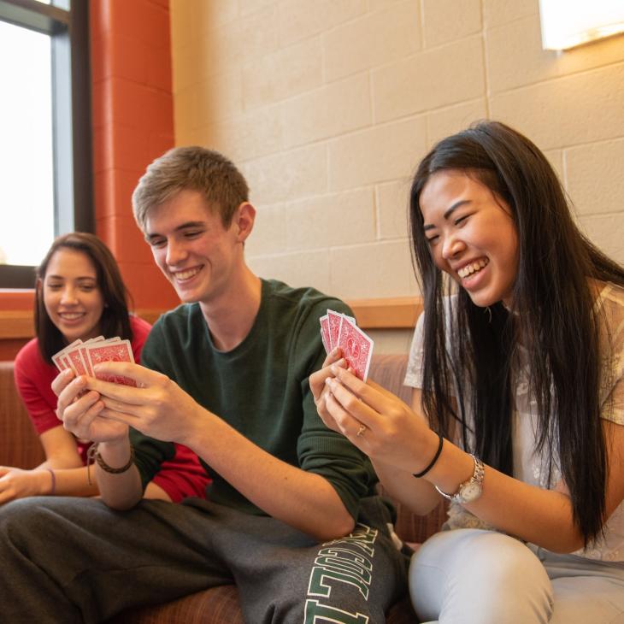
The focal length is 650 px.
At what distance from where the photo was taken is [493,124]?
4.18 ft

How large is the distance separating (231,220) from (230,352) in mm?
335

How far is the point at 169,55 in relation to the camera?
126 inches

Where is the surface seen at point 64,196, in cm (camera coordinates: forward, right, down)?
(304, -116, -54)

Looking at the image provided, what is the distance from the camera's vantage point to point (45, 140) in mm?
3062

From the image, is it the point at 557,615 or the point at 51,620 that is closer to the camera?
the point at 557,615

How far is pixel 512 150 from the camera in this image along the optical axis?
3.96 ft

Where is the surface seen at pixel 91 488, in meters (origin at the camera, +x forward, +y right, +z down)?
(1.81, -0.62, 0.49)

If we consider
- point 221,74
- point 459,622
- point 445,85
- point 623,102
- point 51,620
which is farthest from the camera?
point 221,74

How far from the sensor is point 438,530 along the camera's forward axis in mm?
1739

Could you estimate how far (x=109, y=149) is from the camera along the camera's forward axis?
2.99 m

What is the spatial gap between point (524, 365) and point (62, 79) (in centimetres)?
266

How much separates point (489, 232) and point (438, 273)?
0.58ft

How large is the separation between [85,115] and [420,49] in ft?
5.37

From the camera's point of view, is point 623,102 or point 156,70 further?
point 156,70

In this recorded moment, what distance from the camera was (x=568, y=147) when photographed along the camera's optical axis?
1988 millimetres

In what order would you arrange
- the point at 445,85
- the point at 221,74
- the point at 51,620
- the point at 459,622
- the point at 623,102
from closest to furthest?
1. the point at 459,622
2. the point at 51,620
3. the point at 623,102
4. the point at 445,85
5. the point at 221,74

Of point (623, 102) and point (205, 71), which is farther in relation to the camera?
point (205, 71)

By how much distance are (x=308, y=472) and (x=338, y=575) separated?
0.72ft

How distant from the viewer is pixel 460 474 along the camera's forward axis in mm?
1094

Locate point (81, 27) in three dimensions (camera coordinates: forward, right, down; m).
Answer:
(3.05, -1.08, -1.34)

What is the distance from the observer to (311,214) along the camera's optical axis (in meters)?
2.67

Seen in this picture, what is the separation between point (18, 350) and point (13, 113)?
44.4 inches
